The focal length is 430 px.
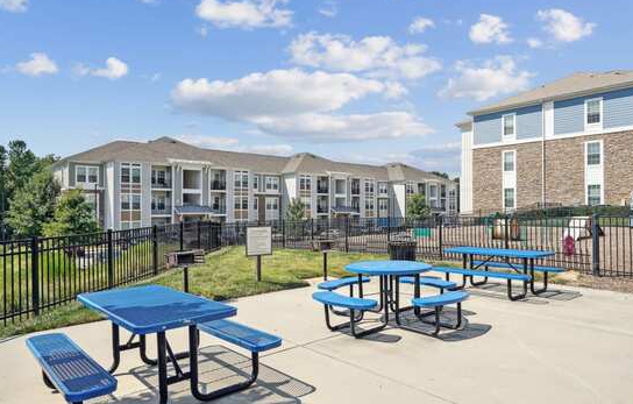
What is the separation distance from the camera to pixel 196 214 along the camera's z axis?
165 ft

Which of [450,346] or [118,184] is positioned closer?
[450,346]

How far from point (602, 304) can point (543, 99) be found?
32.8 m

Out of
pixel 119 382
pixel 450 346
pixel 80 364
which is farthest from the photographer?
pixel 450 346

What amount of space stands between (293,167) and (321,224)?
36.8m

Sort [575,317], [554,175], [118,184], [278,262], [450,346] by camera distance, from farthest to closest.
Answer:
[118,184] → [554,175] → [278,262] → [575,317] → [450,346]

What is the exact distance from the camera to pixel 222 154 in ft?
187

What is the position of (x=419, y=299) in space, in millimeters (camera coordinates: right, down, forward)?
(1491, 1414, 6093)

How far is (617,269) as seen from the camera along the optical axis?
11065 mm

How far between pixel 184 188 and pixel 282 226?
1292 inches

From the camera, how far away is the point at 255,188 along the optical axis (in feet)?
192

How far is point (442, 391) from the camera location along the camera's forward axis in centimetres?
435

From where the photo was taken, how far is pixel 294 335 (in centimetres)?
653

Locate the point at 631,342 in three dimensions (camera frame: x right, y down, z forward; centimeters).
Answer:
(457, 204, 595)

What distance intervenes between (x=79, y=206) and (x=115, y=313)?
34.2 metres

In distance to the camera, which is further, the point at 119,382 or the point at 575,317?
the point at 575,317

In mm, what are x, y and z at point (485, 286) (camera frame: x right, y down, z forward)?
(4265, 2141, 10533)

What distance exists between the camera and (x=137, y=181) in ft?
152

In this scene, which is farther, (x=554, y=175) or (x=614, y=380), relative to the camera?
(x=554, y=175)

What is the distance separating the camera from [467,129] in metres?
46.8

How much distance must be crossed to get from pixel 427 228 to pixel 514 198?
24853mm

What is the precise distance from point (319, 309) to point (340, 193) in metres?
58.6

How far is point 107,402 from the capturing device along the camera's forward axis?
4335mm
